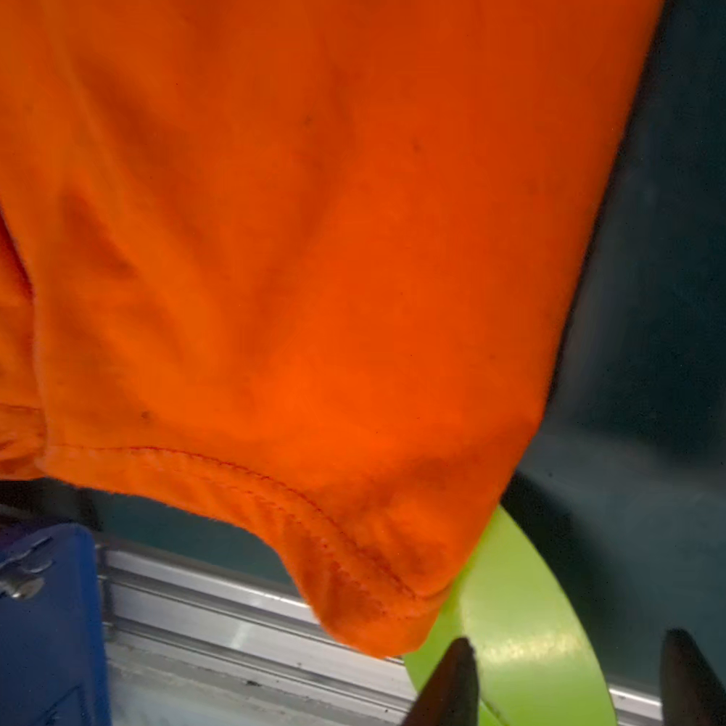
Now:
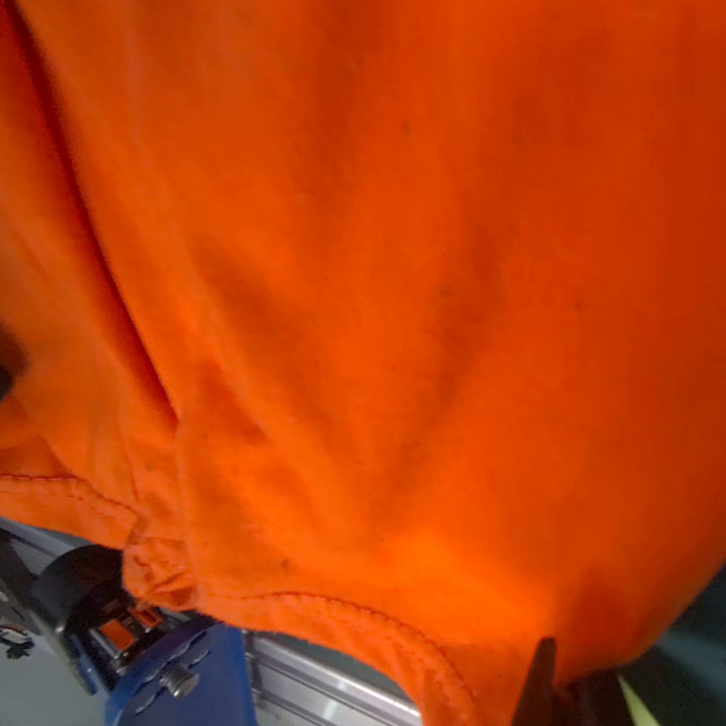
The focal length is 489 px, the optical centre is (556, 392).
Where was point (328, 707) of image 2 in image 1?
[192, 618]
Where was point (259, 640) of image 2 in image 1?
[113, 551]
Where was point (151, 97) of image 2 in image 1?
out of view
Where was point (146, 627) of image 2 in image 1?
out of view
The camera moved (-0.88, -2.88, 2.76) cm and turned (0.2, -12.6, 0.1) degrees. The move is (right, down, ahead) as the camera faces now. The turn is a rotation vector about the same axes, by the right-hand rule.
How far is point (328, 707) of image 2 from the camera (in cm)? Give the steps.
Match in image 1: (192, 618)
Lens distortion: small, but non-square pixels can throw off triangulation
Depth ≈ 18.1 cm
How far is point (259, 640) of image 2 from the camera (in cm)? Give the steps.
Match in image 1: (113, 551)
Lens distortion: small, but non-square pixels can throw off triangulation
Depth ≈ 17.3 cm
